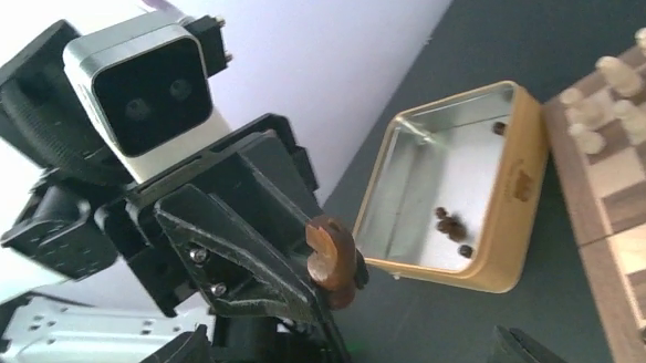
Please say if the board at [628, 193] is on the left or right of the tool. right
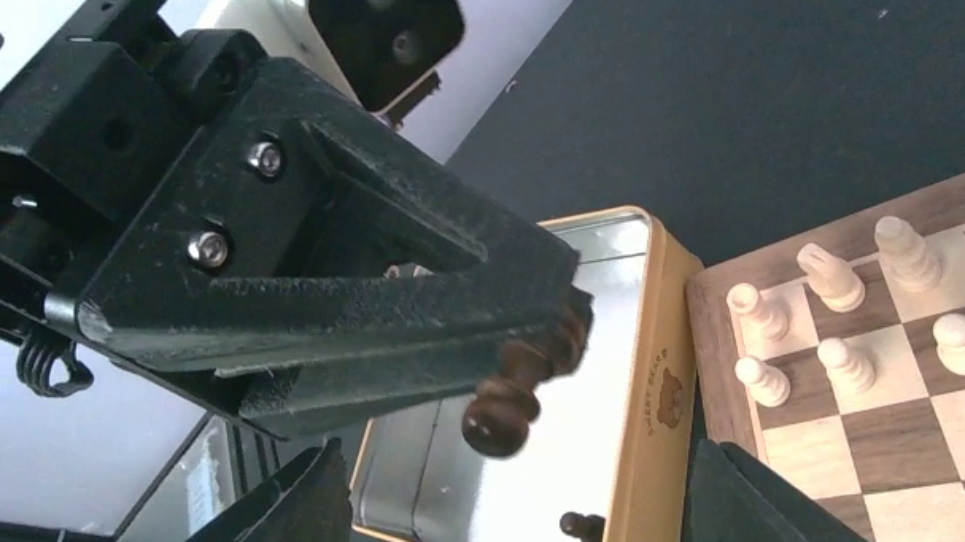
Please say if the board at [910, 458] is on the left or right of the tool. right
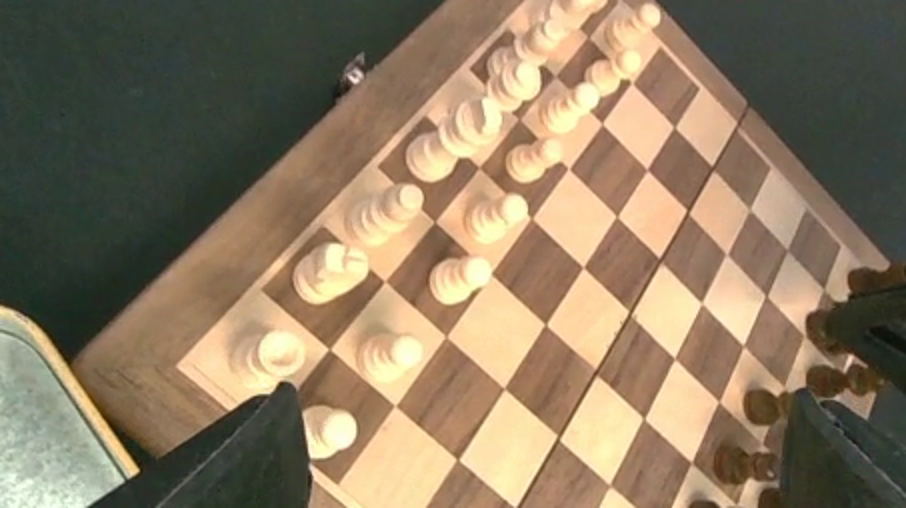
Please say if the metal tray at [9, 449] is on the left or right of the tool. left
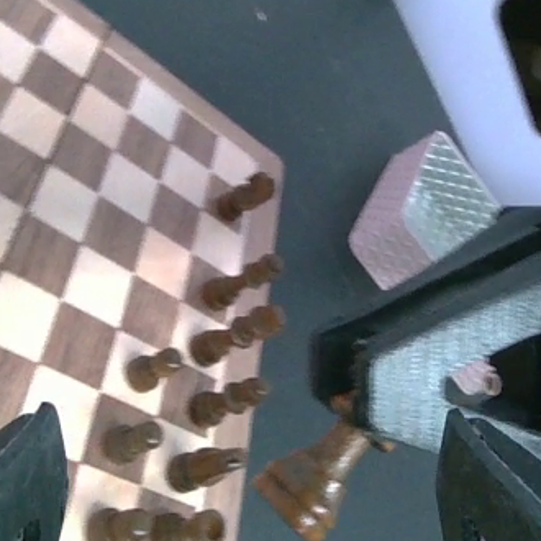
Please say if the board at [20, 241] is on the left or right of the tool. left
